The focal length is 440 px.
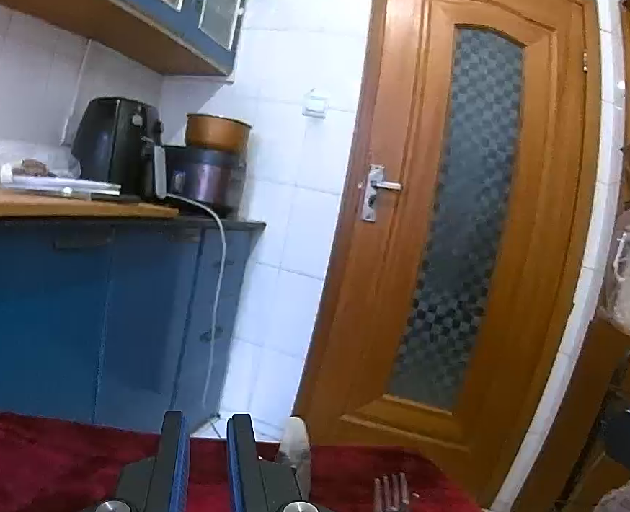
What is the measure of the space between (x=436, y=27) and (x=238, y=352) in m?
1.38

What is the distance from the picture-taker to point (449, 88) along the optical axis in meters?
1.36

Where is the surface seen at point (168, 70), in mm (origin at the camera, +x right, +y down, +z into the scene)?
(-530, -739, 1566)

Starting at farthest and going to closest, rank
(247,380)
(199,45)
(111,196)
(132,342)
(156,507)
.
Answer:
1. (247,380)
2. (199,45)
3. (132,342)
4. (111,196)
5. (156,507)

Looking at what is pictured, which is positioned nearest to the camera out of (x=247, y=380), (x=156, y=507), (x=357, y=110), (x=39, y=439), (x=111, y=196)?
(x=156, y=507)

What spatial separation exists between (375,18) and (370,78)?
241mm

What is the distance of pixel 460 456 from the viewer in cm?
142.7

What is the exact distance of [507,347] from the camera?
4.558 feet

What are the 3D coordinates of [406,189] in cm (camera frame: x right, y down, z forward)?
(29.5, -21.3, 139.7)

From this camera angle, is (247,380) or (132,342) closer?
(132,342)

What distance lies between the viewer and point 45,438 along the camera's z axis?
35.1cm

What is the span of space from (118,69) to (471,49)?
121.4 cm

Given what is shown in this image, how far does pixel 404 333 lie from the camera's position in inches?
56.71

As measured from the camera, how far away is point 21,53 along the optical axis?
95.8 cm

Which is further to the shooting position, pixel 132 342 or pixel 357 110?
pixel 357 110

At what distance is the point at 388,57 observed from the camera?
1.37 m

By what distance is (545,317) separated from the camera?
1.36 metres

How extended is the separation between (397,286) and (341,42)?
87.7 cm

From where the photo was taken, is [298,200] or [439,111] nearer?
[439,111]

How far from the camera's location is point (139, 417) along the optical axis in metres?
1.07

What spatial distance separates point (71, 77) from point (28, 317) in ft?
2.96

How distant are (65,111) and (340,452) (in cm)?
125.1

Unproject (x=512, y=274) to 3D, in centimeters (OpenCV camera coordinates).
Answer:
(66.1, 4.2, 138.0)
